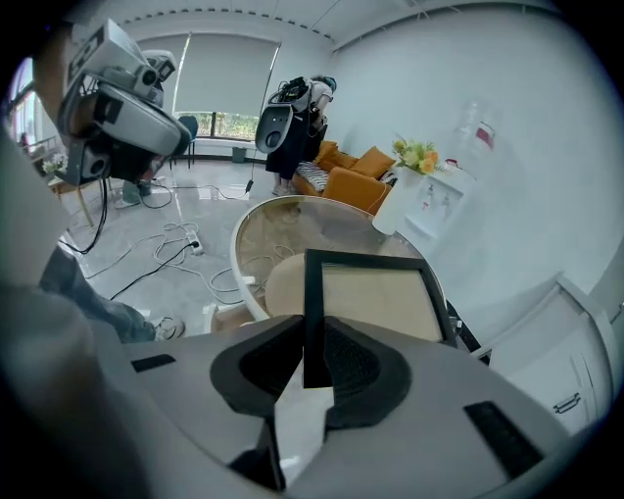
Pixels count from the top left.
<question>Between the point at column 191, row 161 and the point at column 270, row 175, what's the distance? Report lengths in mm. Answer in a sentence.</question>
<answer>The real-world distance between the point at column 191, row 161 and the point at column 270, row 175 is approximately 1600 mm.</answer>
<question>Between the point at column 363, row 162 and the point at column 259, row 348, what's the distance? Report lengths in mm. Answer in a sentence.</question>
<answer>The real-world distance between the point at column 363, row 162 and the point at column 259, row 348 is approximately 1628 mm.</answer>
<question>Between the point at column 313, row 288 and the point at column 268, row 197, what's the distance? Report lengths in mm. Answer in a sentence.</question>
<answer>The real-world distance between the point at column 313, row 288 and the point at column 268, row 197 is approximately 1602 mm.</answer>
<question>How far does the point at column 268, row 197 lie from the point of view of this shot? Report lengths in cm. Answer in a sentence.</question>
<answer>In camera coordinates, the point at column 268, row 197 has a depth of 153.5 cm.</answer>
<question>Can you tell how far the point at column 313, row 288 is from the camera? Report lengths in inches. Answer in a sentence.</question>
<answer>Looking through the camera, the point at column 313, row 288 is about 4.9 in away.</answer>
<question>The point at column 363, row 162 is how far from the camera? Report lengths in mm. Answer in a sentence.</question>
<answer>The z-distance from the camera to the point at column 363, row 162 is 1299 mm.</answer>
